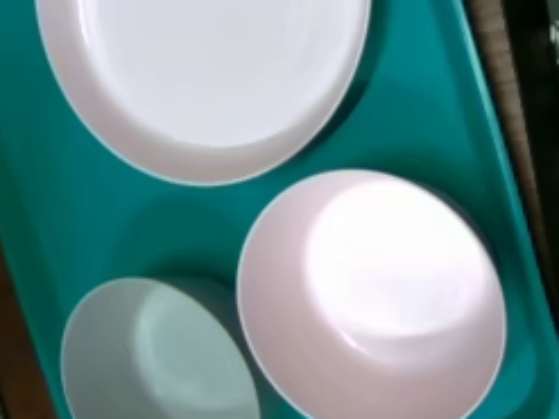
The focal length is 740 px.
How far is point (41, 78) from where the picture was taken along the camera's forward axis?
0.427 metres

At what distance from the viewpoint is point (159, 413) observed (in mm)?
430

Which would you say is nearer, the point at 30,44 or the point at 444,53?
the point at 444,53

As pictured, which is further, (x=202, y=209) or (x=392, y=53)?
(x=202, y=209)

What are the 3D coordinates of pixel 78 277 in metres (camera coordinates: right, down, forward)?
(-0.117, 0.040, 0.448)

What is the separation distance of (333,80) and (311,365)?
13.7 centimetres

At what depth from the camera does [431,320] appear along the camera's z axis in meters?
0.339

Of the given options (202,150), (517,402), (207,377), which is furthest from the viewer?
(207,377)

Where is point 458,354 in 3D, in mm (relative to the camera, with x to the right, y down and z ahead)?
(82, 66, 330)

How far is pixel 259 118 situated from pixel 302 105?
0.025 meters

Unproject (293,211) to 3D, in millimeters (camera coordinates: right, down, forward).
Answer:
(7, 1, 340)

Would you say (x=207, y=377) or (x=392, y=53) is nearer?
(x=392, y=53)

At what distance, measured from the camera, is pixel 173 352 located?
1.371ft

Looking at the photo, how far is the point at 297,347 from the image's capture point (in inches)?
14.13

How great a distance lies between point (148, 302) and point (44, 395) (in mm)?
126

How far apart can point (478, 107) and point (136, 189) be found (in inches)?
7.72

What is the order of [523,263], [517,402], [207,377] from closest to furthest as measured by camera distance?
[523,263], [517,402], [207,377]

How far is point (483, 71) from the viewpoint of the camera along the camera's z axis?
296 millimetres

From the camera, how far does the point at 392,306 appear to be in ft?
1.135

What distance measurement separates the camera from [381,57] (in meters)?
0.326

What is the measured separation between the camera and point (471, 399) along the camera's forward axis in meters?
0.315

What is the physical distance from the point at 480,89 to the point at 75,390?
281 mm

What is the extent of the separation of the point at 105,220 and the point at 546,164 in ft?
0.812
